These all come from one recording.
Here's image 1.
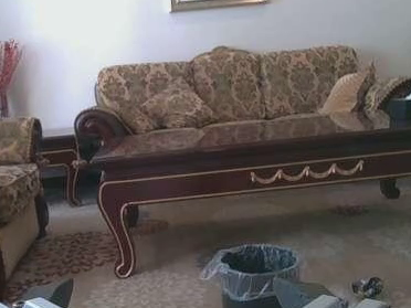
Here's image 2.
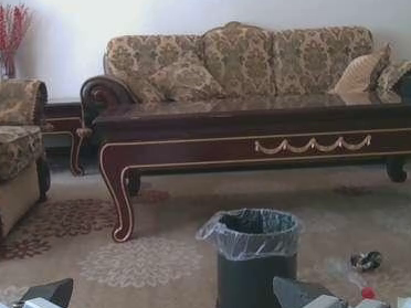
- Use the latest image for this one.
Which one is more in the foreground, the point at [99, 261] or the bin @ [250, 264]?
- The bin @ [250, 264].
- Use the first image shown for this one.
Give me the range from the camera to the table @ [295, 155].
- 1.77 m.
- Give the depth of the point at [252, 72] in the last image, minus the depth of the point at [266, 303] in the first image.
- 2.33 m.
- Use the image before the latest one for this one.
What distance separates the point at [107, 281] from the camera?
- 1.71 m.
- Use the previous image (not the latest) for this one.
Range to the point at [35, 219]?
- 2.16 m.
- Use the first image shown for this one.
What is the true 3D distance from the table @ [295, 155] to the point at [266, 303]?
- 0.78 m.
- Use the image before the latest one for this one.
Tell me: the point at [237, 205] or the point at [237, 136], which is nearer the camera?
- The point at [237, 136].
